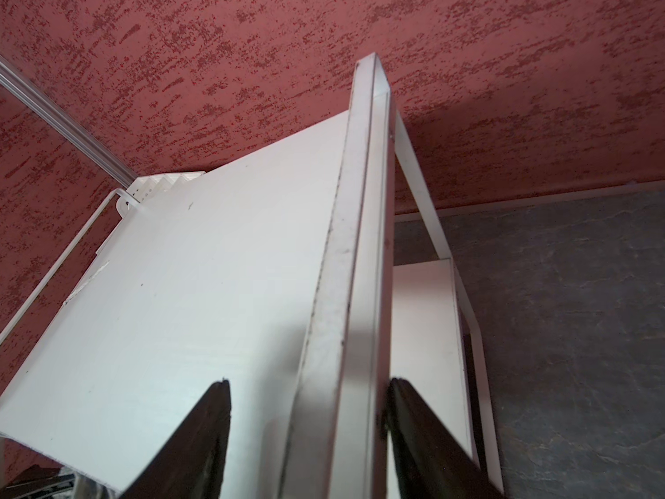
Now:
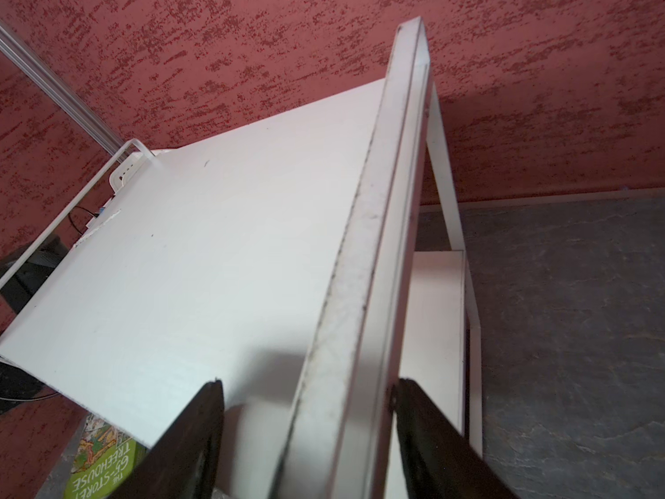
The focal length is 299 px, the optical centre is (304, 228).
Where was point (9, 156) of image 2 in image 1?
[20, 190]
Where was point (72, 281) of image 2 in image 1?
[78, 319]
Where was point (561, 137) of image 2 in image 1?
[561, 135]
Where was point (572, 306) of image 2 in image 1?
[584, 309]
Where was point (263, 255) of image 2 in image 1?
[253, 296]
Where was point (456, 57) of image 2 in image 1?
[447, 65]
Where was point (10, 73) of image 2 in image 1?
[18, 110]
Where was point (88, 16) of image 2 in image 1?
[88, 51]
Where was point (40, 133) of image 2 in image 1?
[48, 165]
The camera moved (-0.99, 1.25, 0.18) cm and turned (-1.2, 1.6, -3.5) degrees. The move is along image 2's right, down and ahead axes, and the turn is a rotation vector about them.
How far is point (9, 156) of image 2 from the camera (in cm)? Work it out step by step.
In image 1: (20, 190)
Lens distortion: small
Corrected for the turn = (20, 190) rotated by (1.2, -1.6, 3.5) degrees = (6, 164)
Disparity in y = 164 - 156 = 8 px, too small to triangulate
Depth ~ 61.1 cm
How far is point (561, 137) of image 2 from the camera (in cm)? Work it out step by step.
In image 1: (561, 135)
Lens distortion: small, but non-square pixels can throw off triangulation
Depth ~ 40.6 cm
